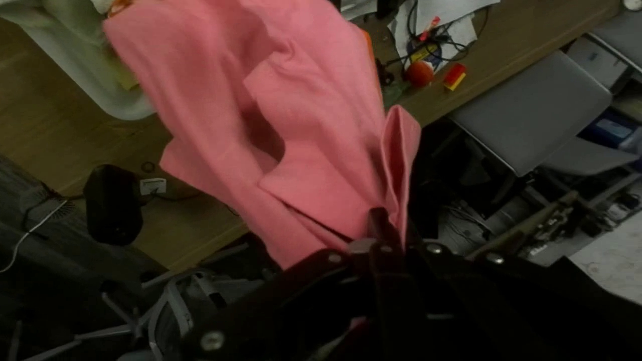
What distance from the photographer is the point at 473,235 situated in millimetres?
2764

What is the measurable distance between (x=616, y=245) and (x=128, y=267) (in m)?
3.306

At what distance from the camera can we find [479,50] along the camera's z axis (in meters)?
1.200

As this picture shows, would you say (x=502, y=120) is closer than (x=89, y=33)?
No

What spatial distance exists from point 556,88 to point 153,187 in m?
1.429

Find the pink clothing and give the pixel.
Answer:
(310, 115)

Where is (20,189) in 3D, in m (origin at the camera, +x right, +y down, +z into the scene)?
(-1.370, 0.035, 1.674)

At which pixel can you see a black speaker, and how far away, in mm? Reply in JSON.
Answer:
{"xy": [112, 205], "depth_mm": 855}

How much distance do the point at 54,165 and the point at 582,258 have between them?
314.5 centimetres

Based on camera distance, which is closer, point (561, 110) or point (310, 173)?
point (310, 173)

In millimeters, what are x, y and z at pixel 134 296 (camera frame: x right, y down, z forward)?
(-1258, 763, 2466)

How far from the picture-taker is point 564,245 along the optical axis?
8.843 ft

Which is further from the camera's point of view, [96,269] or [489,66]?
[96,269]

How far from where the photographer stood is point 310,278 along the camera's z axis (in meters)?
0.109

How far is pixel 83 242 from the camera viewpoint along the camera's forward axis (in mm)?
2016

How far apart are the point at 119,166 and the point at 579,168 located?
180.2 centimetres

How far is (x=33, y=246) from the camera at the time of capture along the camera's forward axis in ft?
6.221

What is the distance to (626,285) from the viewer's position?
2.530m

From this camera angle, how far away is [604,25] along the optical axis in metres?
1.390
